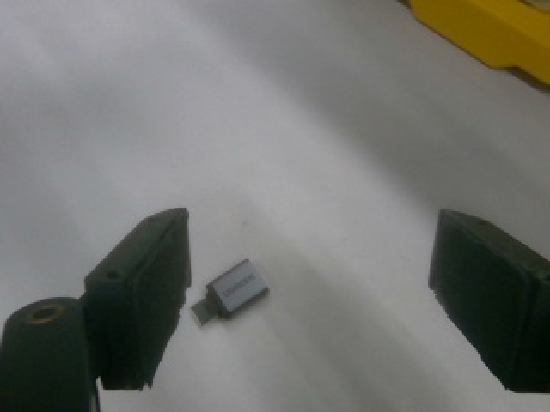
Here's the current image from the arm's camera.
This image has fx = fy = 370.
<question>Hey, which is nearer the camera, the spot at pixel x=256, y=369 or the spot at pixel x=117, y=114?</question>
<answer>The closer one is the spot at pixel x=256, y=369.</answer>
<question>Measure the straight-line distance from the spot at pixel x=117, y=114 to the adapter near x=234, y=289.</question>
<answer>Looks like 10.2 cm.</answer>
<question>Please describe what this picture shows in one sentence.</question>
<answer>A small grey USB adapter lies on a pale surface between the two dark jaws of a gripper, with part of a yellow object visible in the top right corner.</answer>
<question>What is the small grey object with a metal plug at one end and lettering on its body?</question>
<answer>It is a USB adapter.</answer>
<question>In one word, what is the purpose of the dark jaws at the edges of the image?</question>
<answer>Grasping</answer>
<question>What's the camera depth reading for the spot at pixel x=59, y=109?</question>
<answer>The spot at pixel x=59, y=109 sits about 17.4 cm away.</answer>
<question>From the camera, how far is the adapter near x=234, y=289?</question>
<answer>Looks like 12.9 cm.</answer>
